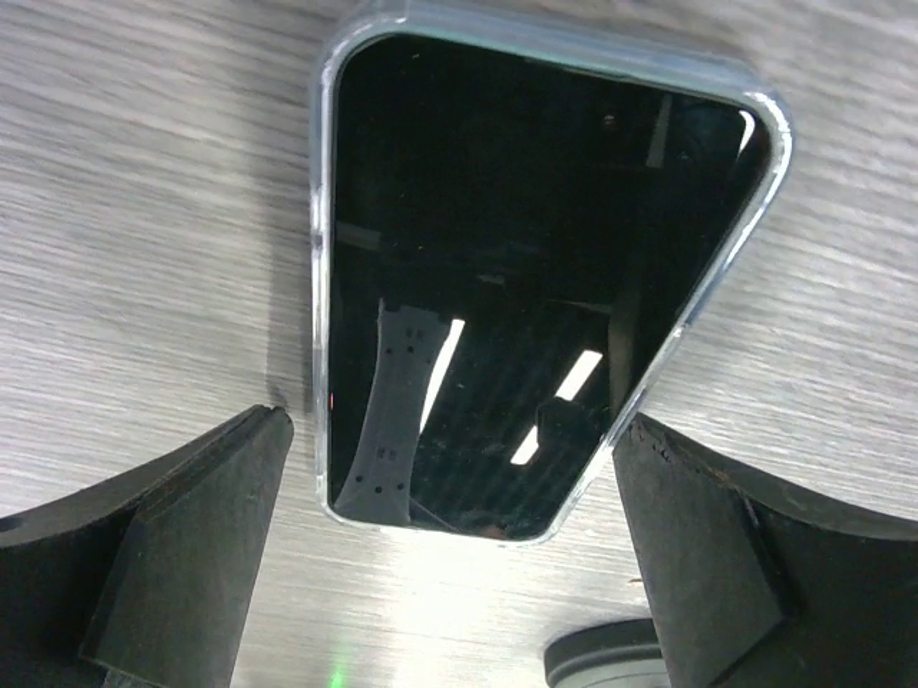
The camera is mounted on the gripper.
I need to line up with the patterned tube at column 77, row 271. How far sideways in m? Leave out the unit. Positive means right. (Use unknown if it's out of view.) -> unknown
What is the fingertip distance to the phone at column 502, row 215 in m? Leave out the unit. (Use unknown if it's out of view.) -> 0.065
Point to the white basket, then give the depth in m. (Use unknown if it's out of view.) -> unknown
